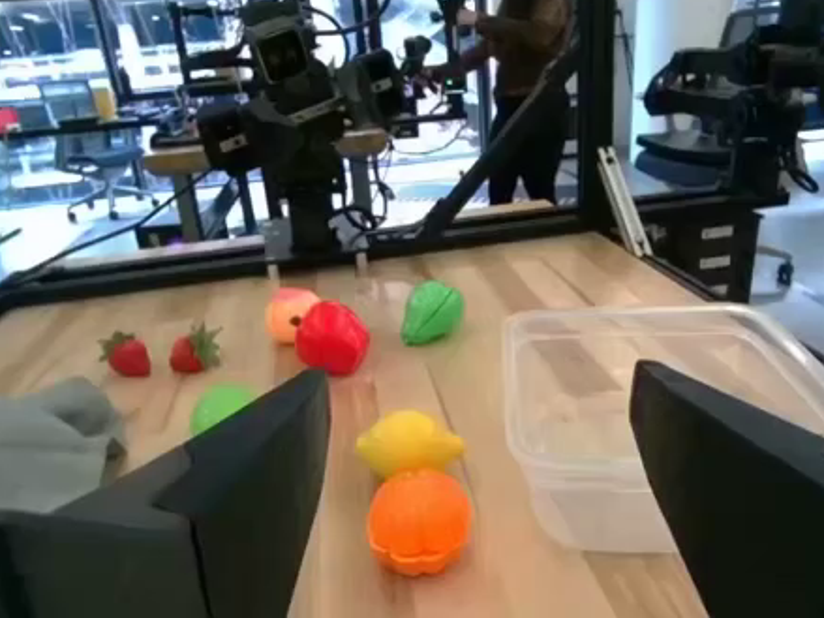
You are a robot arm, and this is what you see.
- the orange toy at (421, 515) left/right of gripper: left
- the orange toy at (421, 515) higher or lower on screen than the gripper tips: lower
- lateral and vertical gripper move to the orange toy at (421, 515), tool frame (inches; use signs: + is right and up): (-0.4, -5.8)
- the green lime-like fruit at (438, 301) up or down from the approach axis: down
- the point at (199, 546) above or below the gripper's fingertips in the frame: below
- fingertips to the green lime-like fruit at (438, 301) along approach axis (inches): 15.6
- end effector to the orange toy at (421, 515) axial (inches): 5.5
